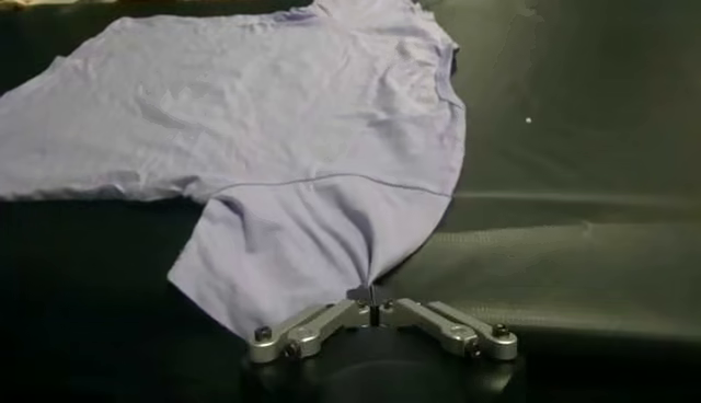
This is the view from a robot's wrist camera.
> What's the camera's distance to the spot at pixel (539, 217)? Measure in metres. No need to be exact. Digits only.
0.27
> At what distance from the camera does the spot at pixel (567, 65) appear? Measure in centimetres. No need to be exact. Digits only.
41
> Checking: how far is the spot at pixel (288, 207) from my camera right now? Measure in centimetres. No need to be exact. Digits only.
28
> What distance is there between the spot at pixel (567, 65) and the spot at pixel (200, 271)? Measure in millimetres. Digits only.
441
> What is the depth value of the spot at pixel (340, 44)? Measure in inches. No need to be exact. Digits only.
19
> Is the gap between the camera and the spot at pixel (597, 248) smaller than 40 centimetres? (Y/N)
Y
